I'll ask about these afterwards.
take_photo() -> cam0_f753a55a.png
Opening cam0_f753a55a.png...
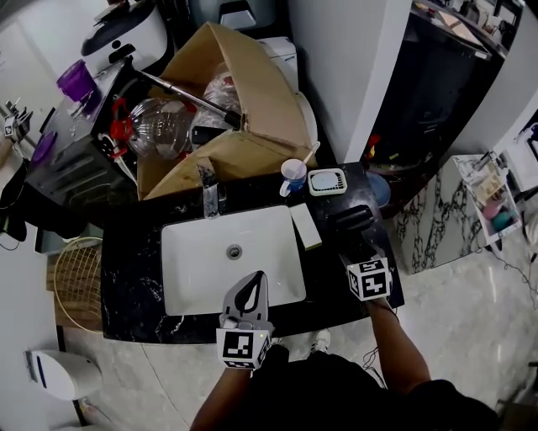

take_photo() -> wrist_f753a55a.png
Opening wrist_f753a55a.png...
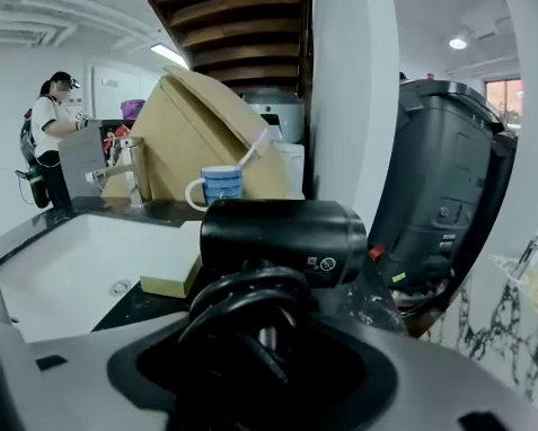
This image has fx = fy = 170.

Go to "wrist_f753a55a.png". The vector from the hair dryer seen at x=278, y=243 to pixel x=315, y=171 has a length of 1458 mm.
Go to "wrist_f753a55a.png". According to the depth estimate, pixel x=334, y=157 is 862 mm from the camera.
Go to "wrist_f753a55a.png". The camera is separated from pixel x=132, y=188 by 337 mm.
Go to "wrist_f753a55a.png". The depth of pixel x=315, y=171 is 1462 mm.
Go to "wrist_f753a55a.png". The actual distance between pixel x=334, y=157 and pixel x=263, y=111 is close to 666 mm.
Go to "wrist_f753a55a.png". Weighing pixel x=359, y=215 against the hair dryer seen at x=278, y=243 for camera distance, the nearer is the hair dryer seen at x=278, y=243.
